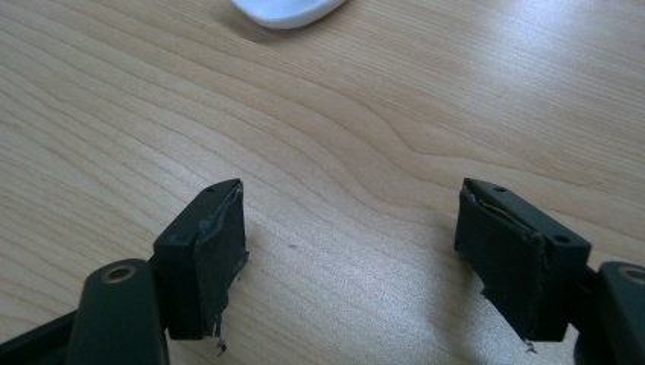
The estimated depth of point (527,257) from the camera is 67 mm.
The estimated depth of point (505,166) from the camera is 120 mm.
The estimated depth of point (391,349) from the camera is 92 mm.
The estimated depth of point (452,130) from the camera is 129 mm.
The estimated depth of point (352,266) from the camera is 103 mm.
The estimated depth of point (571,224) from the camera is 110 mm.
